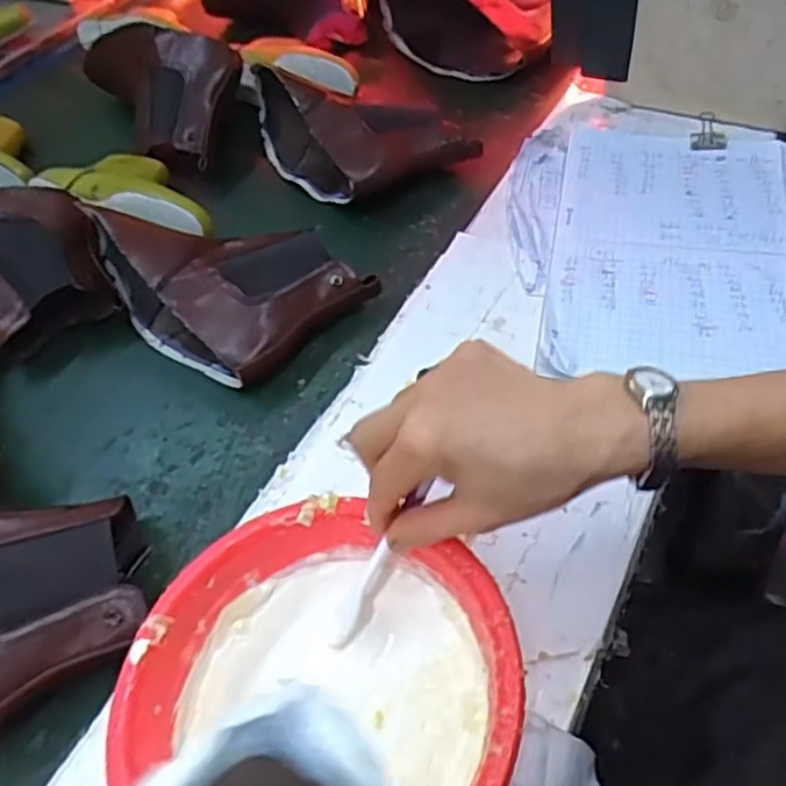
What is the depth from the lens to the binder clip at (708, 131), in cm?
71.8
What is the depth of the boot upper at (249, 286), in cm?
63.2
